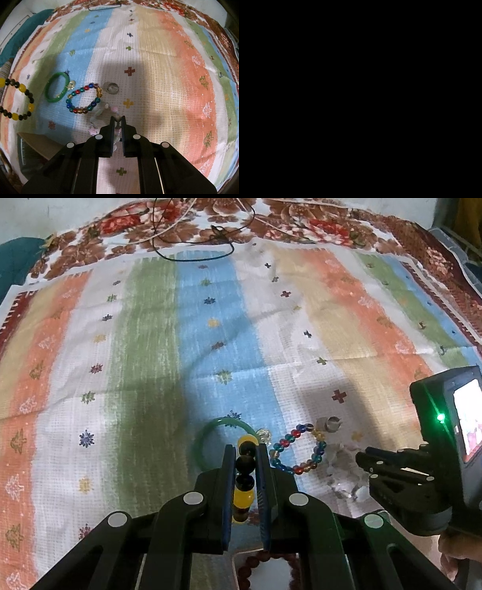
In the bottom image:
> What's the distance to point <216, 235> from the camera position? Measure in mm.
Estimated at 573 mm.
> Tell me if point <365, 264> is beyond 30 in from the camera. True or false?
false
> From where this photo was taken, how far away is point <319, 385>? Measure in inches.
The camera is 12.5 in from point <319, 385>.
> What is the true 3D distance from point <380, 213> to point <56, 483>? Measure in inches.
Close to 52.6 in.
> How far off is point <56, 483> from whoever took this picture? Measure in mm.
220 mm or so.
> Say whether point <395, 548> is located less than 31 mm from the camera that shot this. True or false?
false
